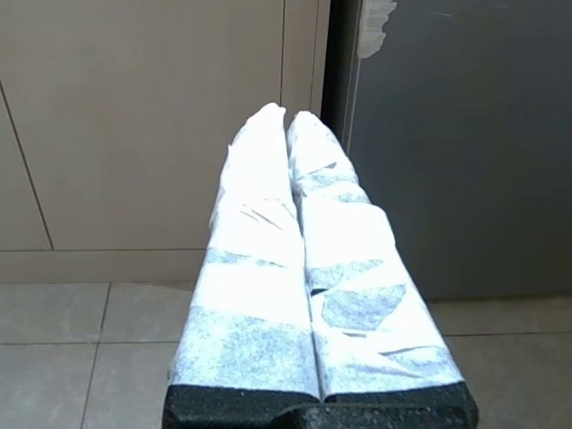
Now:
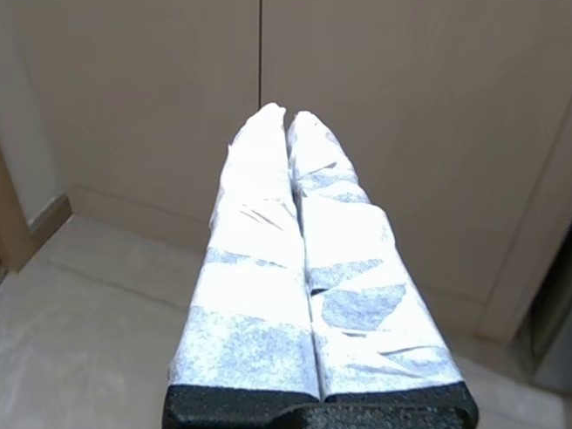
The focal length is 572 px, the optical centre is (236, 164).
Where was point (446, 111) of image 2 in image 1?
[182, 84]
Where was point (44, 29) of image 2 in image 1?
out of view
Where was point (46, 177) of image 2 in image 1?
out of view
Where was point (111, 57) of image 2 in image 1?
out of view
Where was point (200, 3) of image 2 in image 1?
out of view
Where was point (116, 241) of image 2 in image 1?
out of view
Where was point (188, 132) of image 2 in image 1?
out of view
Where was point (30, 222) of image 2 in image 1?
out of view
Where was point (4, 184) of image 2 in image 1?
out of view
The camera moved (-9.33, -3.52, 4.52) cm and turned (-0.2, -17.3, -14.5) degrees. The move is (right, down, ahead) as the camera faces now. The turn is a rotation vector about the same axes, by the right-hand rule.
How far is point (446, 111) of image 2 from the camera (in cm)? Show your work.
Match in image 1: (182, 84)
Lens distortion: small
Without the rotation = (182, 84) rotated by (0.2, 17.3, 14.5) degrees = (378, 91)
Disparity in x = 378 − 446 = -68 px
Pixels from centre = 378 − 236 = 142 px
Depth = (focal length × move right − pixels from centre × move ahead) ÷ disparity = (572 × (-9.33) − 142 × 4.52) ÷ (-68) = (-5336.76 − 641.84) ÷ (-68) = -5978.6 ÷ (-68) = 87.9 cm
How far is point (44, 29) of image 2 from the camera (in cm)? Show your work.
Match in image 1: out of view, so can't triangulate
Depth ≈ 105.8 cm
